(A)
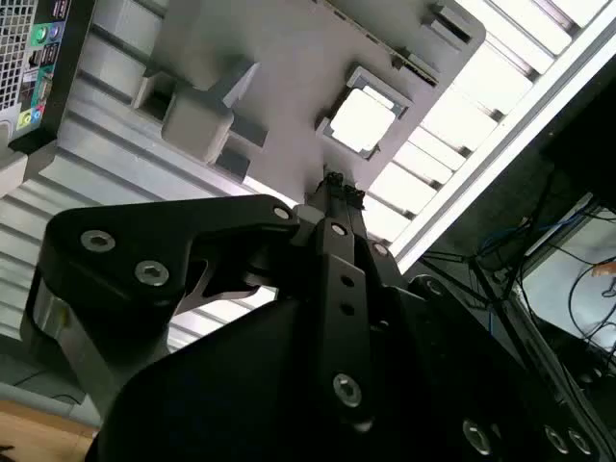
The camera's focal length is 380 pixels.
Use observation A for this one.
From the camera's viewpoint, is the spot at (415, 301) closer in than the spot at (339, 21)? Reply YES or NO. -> YES
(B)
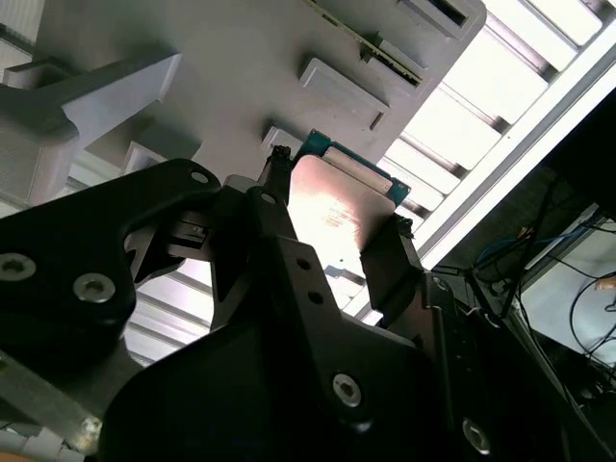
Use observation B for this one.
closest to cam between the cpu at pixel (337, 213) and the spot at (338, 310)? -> The spot at (338, 310)
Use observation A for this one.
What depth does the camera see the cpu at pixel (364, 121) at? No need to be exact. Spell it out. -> Three hundred fourteen millimetres
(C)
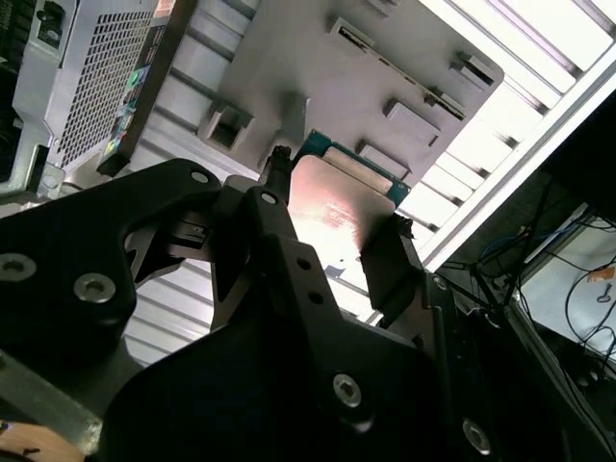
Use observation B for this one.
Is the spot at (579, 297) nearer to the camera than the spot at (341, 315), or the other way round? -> The spot at (341, 315)
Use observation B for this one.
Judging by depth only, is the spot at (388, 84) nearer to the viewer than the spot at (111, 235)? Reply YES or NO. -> NO
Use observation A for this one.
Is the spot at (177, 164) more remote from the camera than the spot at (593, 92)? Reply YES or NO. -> NO
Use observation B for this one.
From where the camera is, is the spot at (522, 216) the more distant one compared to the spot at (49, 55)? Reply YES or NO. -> YES
